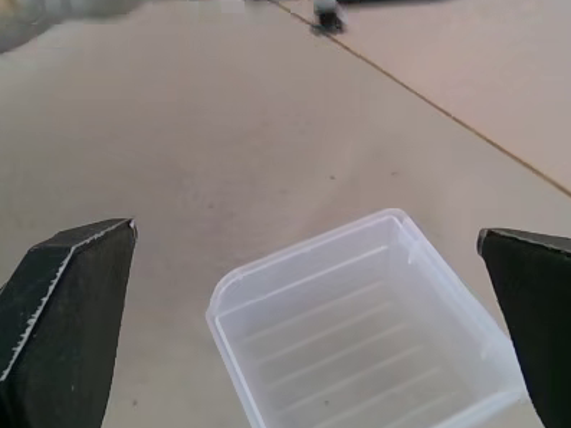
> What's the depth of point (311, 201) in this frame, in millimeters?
~340 millimeters
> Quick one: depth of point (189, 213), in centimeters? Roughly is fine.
~33 centimeters
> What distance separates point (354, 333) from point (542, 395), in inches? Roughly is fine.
~8 inches
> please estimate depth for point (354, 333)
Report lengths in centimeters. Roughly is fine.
~28 centimeters
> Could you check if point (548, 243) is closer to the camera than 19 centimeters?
yep
